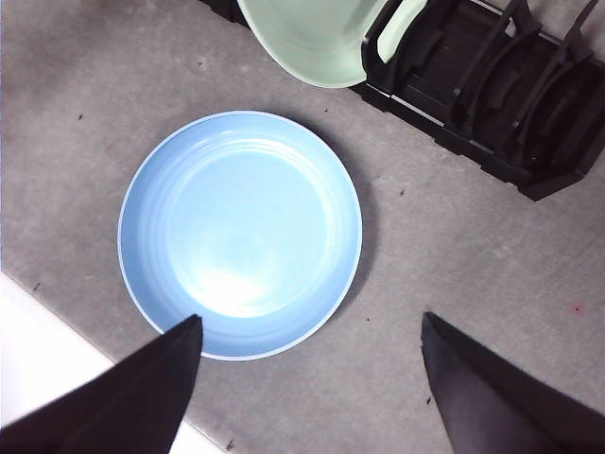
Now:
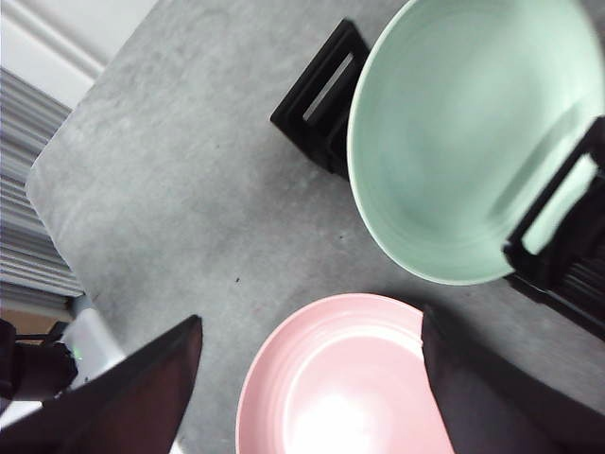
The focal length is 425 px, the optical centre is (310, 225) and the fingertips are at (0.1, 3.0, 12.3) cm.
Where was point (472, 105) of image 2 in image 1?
out of view
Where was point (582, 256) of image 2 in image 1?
[419, 67]
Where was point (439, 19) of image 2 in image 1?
out of view
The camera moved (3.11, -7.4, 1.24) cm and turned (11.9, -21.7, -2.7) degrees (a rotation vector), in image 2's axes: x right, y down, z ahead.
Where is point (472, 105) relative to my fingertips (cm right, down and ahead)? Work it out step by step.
Match in image 1: out of view, so can't triangulate
Depth ~ 29.3 cm
Right of the camera = (x - centre x) * depth / focal length = (472 - 310) * 29.3 / 425 = 11.2 cm
Down from the camera = (y - centre y) * depth / focal length = (105 - 225) * 29.3 / 425 = -8.3 cm
Offset = (right, down, depth) - fingertips = (11.2, -8.3, 29.3) - (0.1, 3.0, 12.3) = (11.1, -11.3, 17.0) cm
Between the fingers? no
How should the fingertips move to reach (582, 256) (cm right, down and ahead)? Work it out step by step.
Match in image 1: (419, 67)
Lens distortion: small
With the camera's turn undone = (419, 67) rotated by (-11.9, 21.7, 2.7) degrees = (614, 152)
Shift in y = 152 - 256 = -104 px
Pixels from centre = 152 - 225 = -73 px
Depth = (focal length * move down - pixels from centre * move ahead) / shift = (425 * (-7.4) - (-73) * 1.24) / (-104) = (-3145 - (-90.52)) / (-104) = -3054.48 / (-104) = 29.4 cm
Right of the camera ~ 18.7 cm
Down from the camera ~ 2.1 cm
Offset = (right, down, depth) - fingertips = (18.7, 2.1, 29.4) - (0.1, 3.0, 12.3) = (18.6, -0.9, 17.1) cm
Between the fingers? no
